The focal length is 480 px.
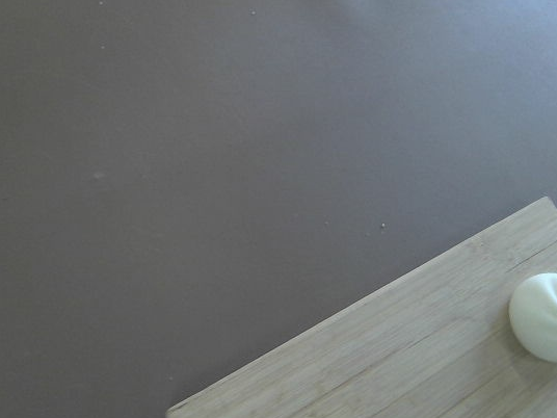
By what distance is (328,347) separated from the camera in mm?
310

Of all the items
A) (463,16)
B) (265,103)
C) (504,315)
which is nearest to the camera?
(504,315)

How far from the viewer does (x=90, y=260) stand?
1.023 ft

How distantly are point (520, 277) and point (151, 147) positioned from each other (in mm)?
288

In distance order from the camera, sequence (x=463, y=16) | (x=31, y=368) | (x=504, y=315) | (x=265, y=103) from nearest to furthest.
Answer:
(x=31, y=368)
(x=504, y=315)
(x=265, y=103)
(x=463, y=16)

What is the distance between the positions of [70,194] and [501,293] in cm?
31.2

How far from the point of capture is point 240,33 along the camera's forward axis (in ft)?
1.345

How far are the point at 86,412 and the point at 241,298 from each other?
115mm

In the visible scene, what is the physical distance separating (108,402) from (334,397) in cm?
13.6

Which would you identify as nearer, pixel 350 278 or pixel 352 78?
pixel 350 278

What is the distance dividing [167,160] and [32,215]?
0.098 meters

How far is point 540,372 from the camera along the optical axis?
33.7 cm

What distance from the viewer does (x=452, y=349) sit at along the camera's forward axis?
32.8 centimetres

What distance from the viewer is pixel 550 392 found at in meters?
0.334

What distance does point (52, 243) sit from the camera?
310mm

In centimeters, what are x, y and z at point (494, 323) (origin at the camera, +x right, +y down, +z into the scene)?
(15.2, 8.1, 34.3)

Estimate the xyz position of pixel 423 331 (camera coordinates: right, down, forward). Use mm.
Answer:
(98, 83, 329)

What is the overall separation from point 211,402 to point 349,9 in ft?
1.168

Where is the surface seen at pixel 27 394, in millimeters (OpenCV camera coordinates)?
(-146, 108, 275)

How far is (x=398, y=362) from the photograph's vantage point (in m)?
0.317

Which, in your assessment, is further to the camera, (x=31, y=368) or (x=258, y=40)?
(x=258, y=40)

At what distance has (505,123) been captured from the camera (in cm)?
43.9

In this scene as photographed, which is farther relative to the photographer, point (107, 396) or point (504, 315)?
point (504, 315)
